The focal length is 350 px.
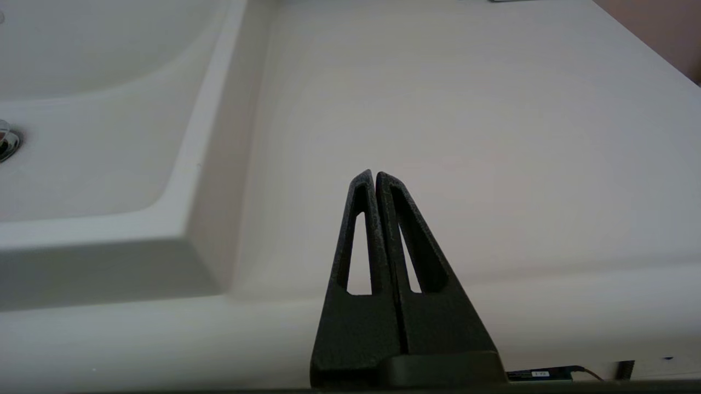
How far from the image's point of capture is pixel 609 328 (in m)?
0.172

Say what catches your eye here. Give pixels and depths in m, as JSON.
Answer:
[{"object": "bare counter", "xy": [465, 109], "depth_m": 0.286}, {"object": "basin", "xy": [98, 109], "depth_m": 0.362}]

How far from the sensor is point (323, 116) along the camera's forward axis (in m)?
0.288

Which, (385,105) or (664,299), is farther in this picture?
(385,105)

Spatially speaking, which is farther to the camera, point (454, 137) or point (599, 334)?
point (454, 137)

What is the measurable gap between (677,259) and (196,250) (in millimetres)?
260

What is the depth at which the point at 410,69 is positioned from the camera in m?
0.322

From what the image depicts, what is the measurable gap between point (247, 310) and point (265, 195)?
85mm

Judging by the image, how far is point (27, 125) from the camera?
14.09 inches

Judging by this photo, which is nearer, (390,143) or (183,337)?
(183,337)

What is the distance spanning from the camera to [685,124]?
0.860ft

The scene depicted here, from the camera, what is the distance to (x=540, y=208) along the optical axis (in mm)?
224

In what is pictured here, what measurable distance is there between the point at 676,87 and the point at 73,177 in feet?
1.680

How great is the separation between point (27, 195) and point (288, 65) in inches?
9.80

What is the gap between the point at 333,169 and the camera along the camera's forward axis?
252 millimetres

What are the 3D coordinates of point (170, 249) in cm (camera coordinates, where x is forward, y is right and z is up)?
(15.7, -8.2, -2.3)

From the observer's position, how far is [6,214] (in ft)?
0.927

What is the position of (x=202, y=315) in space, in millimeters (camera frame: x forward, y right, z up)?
(182, -78, -61)
